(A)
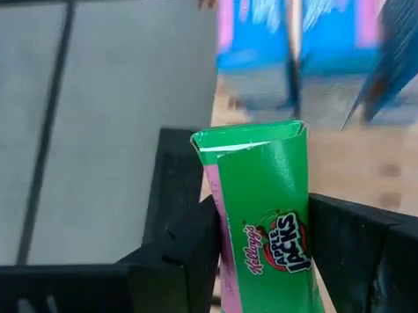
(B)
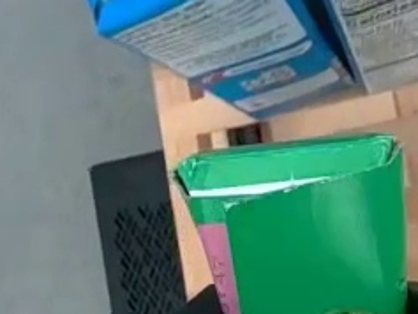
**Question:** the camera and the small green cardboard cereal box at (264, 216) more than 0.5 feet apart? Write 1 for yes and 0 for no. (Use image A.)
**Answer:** 0

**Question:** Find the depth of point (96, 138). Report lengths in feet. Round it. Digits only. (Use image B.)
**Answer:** 5

